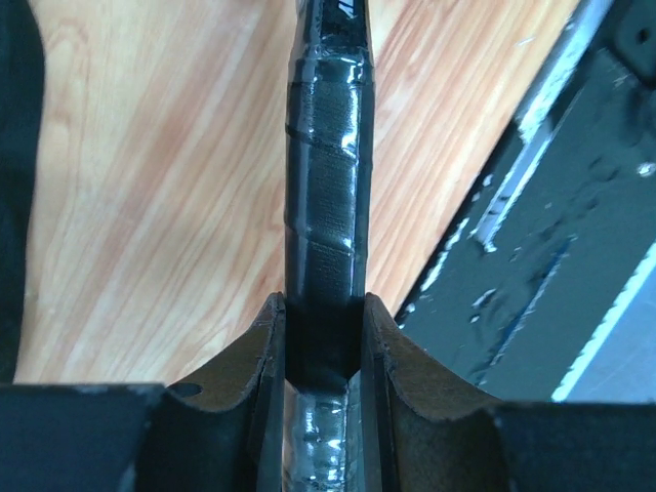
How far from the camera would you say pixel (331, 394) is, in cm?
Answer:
around 13.1 cm
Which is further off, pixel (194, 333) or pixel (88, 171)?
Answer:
pixel (194, 333)
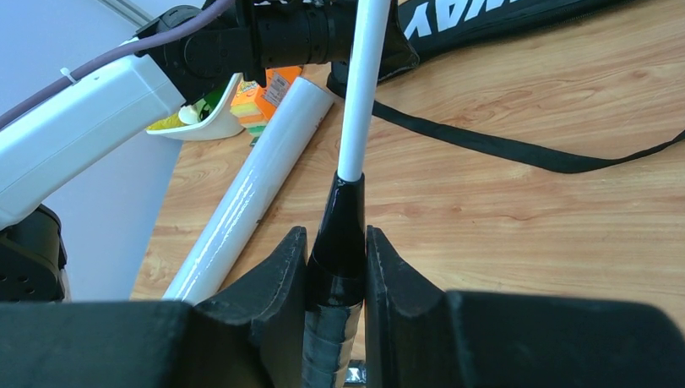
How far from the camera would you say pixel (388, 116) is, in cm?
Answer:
around 46.0 cm
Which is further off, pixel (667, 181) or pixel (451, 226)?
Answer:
pixel (451, 226)
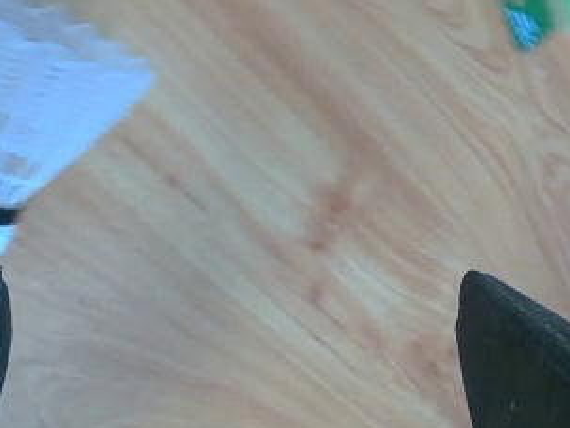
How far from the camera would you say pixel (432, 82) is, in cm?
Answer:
around 33.3 cm
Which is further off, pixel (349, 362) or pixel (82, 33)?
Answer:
pixel (349, 362)
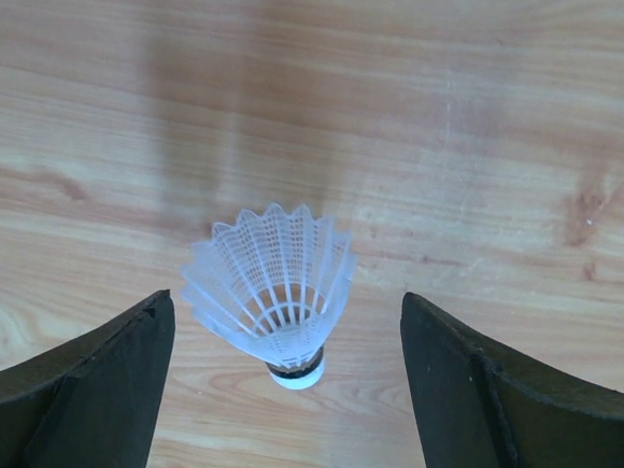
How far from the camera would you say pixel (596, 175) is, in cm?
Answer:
around 19.2 cm
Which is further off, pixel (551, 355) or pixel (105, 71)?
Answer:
pixel (551, 355)
